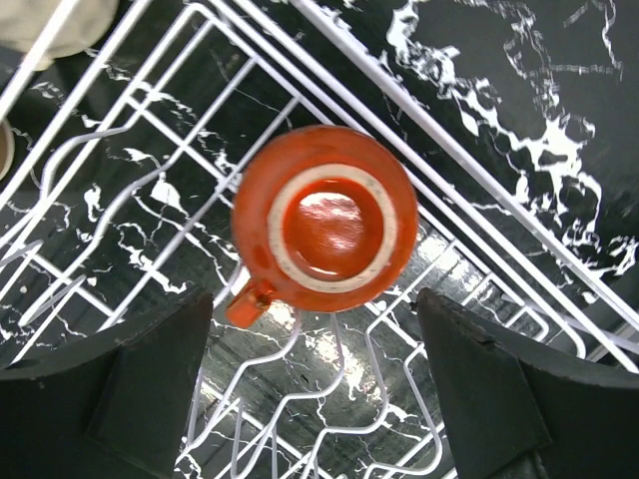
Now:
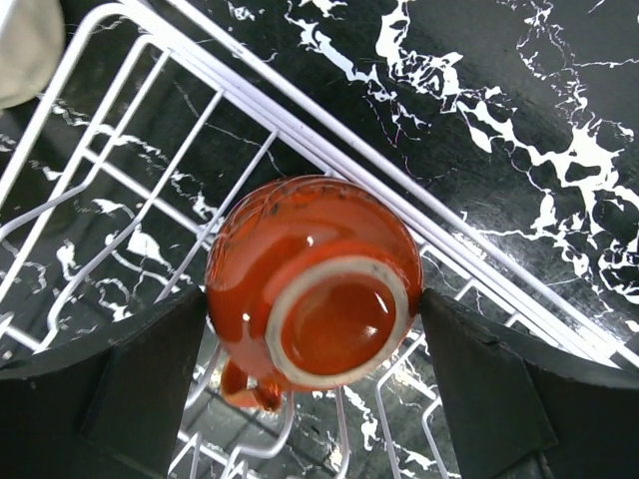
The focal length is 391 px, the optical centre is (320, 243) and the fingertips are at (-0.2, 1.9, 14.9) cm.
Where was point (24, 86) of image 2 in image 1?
[76, 40]
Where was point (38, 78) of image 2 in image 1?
[91, 34]
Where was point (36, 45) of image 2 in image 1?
[95, 3]
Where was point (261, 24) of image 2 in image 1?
[291, 8]
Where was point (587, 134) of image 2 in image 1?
[558, 126]
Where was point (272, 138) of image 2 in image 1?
[294, 104]
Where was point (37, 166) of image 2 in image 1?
[76, 113]
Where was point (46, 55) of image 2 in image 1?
[101, 13]
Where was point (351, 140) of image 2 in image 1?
[362, 111]
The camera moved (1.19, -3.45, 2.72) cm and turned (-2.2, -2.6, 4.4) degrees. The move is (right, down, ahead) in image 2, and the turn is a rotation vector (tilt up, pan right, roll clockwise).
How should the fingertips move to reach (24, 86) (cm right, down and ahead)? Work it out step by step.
In image 1: (76, 40)
Lens distortion: small
Corrected for the turn = (76, 40) rotated by (2.2, 2.6, -4.4) degrees = (80, 45)
Parallax in x = 80 - 24 = 56 px
Pixels from centre = 80 - 320 = -240 px
Depth = (focal length * move right - pixels from centre * move ahead) / parallax = (391 * 1.19 - (-240) * 2.72) / 56 = (465.29 - (-652.8)) / 56 = 1118.09 / 56 = 20.0 cm
Right of the camera ≈ -15.4 cm
Down from the camera ≈ -8.2 cm
Offset = (right, down, depth) - fingertips = (-15.4, -8.2, 20.0) - (-0.2, 1.9, 14.9) = (-15.2, -10.1, 5.1) cm
Would closing now pinch that exact spot? no
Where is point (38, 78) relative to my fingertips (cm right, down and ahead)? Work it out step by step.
In image 1: (91, 34)
Lens distortion: small
Corrected for the turn = (91, 34) rotated by (2.2, 2.6, -4.4) degrees = (94, 38)
Parallax in x = 94 - 38 = 56 px
Pixels from centre = 94 - 320 = -226 px
Depth = (focal length * move right - pixels from centre * move ahead) / parallax = (391 * 1.19 - (-226) * 2.72) / 56 = (465.29 - (-614.72)) / 56 = 1080.01 / 56 = 19.3 cm
Right of the camera ≈ -14.2 cm
Down from the camera ≈ -8.3 cm
Offset = (right, down, depth) - fingertips = (-14.2, -8.3, 19.3) - (-0.2, 1.9, 14.9) = (-14.0, -10.2, 4.4) cm
Would closing now pinch that exact spot? no
